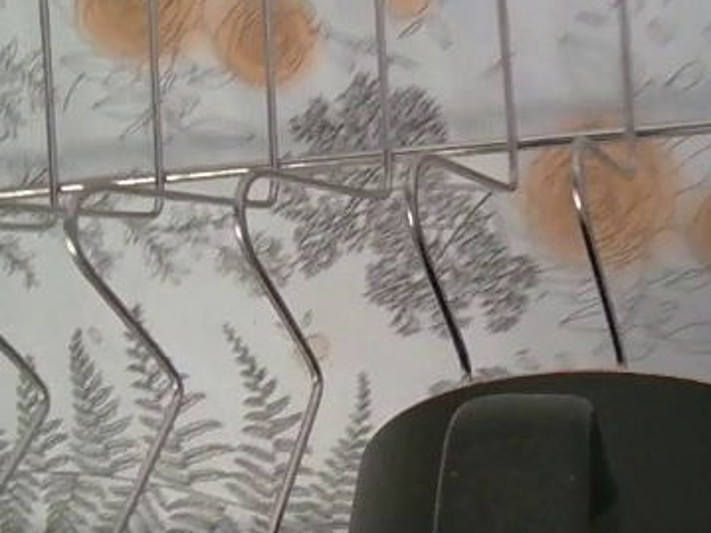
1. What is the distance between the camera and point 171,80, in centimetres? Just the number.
26.5
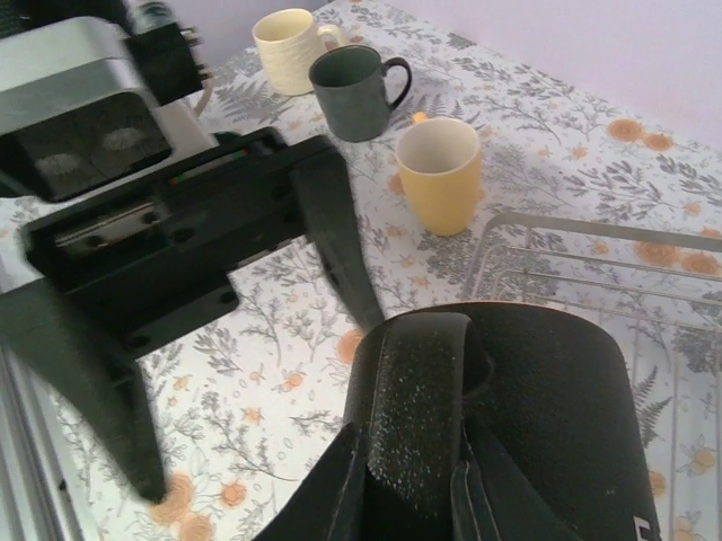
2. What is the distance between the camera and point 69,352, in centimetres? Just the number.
15.8
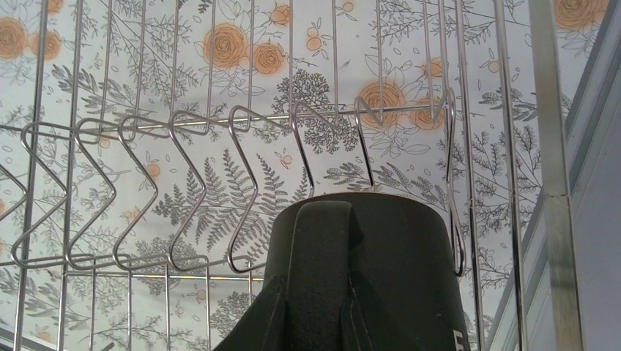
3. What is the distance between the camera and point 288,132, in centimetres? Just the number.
27.5
